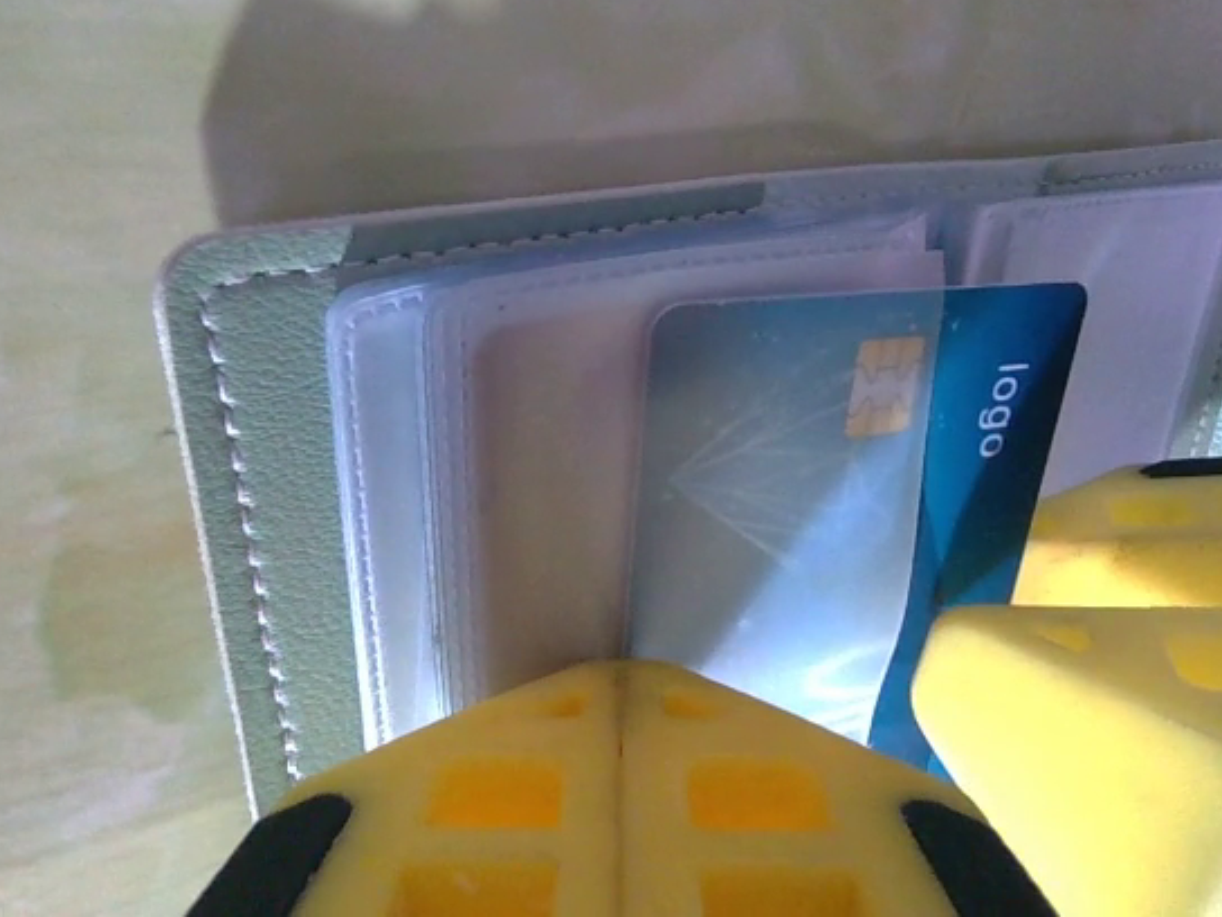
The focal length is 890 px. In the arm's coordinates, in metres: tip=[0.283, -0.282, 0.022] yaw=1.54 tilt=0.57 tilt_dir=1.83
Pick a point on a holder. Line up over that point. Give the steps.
Holder: pixel (275, 513)
Where the gripper would land: (621, 652)
Error right in the image ≈ -0.032 m
Error up in the image ≈ 0.025 m
Image right, in the arm's axes = (cos(yaw), sin(yaw)) = (cos(1.54), sin(1.54)) = (0.031, 1.000)
Image up, in the arm's axes = (-sin(yaw), cos(yaw)) = (-1.000, 0.031)
Move = error right × image right + error up × image up = -0.032 × (0.031, 1.000) + 0.025 × (-1.000, 0.031) = (-0.026, -0.031) m
Goal = tip + move = (0.283, -0.282) + (-0.026, -0.031) = (0.257, -0.313) m
Distance to move = √((-0.026)² + (-0.031)²) = 0.040 m
Already lined up (within 0.02 m)? 0.040 ≥ 0.02, so no
